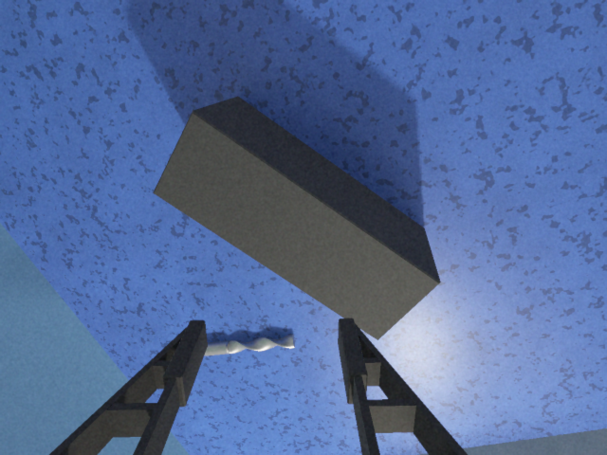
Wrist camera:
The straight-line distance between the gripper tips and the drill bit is 8.5 inches.
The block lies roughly 3.2 inches from the fingertips.
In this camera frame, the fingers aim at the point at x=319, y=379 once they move down.
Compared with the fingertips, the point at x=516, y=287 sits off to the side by 7.0 inches to the right.
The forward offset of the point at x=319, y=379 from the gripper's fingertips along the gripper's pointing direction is 6.7 inches.
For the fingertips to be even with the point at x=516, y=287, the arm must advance 5.1 inches.
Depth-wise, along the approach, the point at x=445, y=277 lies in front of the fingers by 5.5 inches.
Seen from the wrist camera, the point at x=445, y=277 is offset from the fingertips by 4.9 inches to the right.
